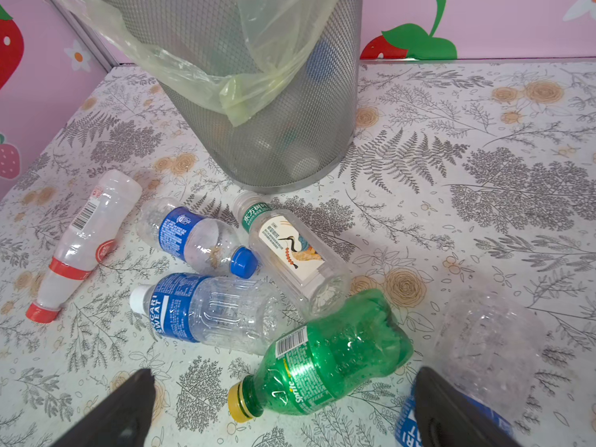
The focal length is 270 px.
If the blue-capped bottle located at (200, 239) and the green bottle located at (351, 346) were slid sideways until both sat on one line of sight from the camera, which would be hidden behind the other, the green bottle located at (351, 346) or the blue-capped bottle located at (200, 239)?
Options: the blue-capped bottle | the green bottle

the blue-capped bottle

A box must be placed so both the bird-label bottle located at (306, 267) and the blue-capped bottle located at (200, 239) are to its right in the image. Which one should it sit just beside, the blue-capped bottle located at (200, 239) or the bird-label bottle located at (306, 267)?
Options: the blue-capped bottle | the bird-label bottle

the blue-capped bottle

Asked which side of the blue-capped bottle located at (200, 239) the bird-label bottle located at (306, 267) is on, which answer would be a lie, right or left?
Options: right | left

left

